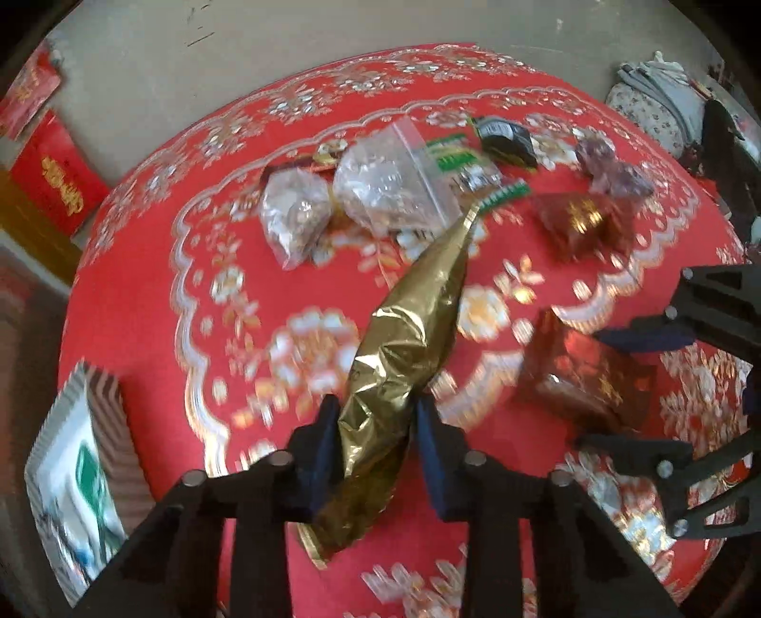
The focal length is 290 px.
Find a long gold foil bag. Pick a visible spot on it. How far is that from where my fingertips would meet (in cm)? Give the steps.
Where the fingertips would meet: pixel (375, 403), depth ≈ 13.1 cm
Long gold foil bag: pixel (404, 342), depth ≈ 10.9 cm
Ahead = object depth - fingertip depth = 10.9 - 13.1 = -2.2 cm
Right of the fingertips ≈ 1.1 cm
Down from the fingertips ≈ -2.9 cm
Total distance = sqrt(ahead^2 + right^2 + down^2) = sqrt((-2.2)^2 + 1.1^2 + (-2.9)^2) = 3.8 cm
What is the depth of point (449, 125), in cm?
22.0
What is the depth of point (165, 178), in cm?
26.9
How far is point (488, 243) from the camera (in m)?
0.160
